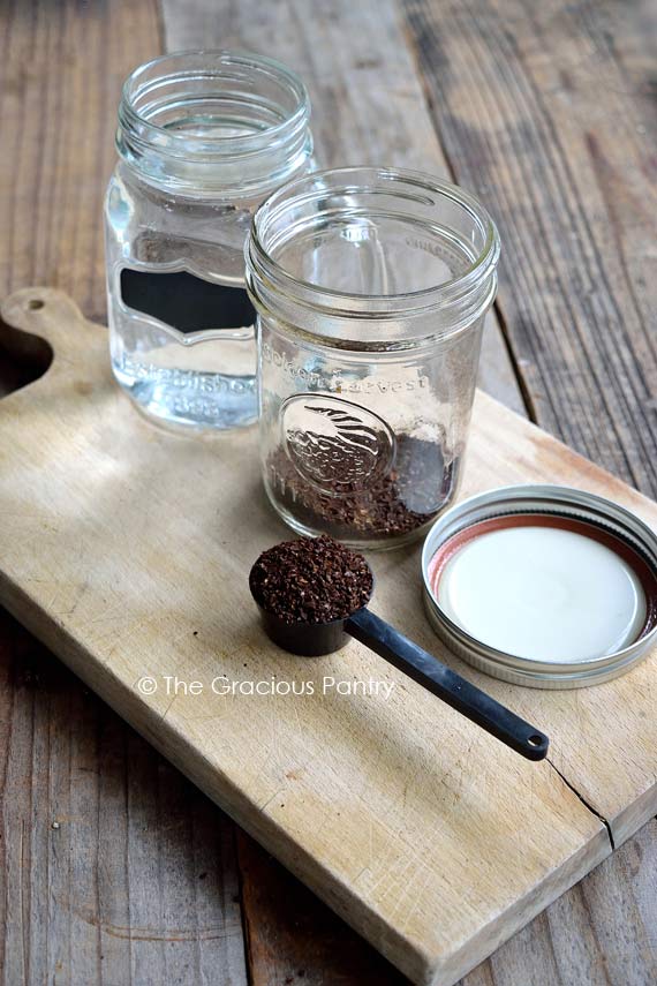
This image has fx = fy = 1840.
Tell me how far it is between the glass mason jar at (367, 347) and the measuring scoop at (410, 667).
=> Around 0.109 m
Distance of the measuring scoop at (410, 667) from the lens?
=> Around 0.612 m
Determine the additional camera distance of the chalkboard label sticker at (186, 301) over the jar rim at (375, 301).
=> Around 0.098 m
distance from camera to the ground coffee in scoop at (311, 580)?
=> Around 0.632 m
